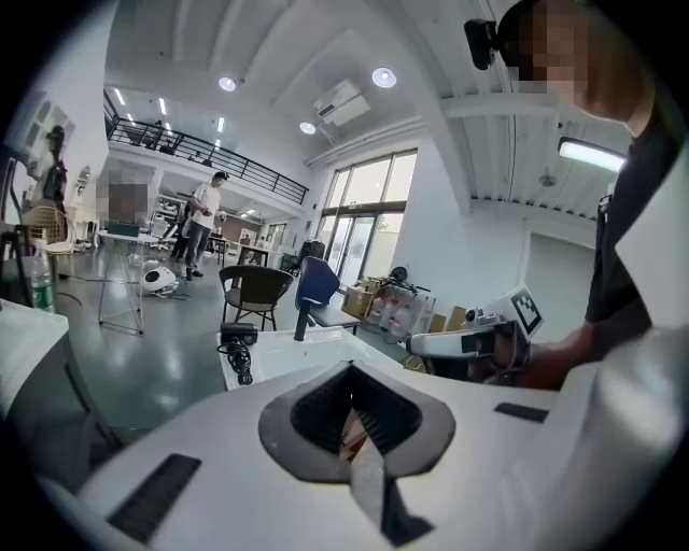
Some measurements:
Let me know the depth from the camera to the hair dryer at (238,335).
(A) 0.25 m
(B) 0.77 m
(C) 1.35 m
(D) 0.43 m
D
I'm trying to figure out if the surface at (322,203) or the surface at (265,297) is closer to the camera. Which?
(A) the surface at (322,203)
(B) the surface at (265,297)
B
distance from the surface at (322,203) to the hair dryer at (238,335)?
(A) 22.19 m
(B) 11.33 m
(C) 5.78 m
C
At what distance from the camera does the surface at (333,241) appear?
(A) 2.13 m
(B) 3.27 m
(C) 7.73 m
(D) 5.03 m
D
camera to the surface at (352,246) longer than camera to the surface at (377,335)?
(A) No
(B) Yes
B
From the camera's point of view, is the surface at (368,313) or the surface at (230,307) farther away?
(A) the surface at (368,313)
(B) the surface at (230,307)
A
